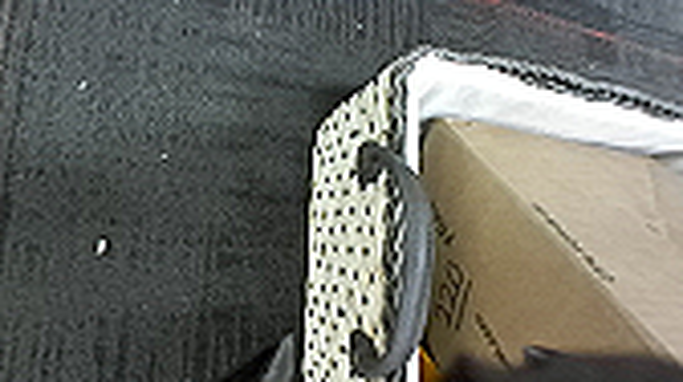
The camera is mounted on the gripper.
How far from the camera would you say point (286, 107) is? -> ~15.3 inches.
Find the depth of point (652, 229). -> ~9.7 inches.
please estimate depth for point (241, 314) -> ~13.7 inches.
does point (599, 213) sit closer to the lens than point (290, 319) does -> Yes.
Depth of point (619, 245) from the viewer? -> ~8.1 inches.
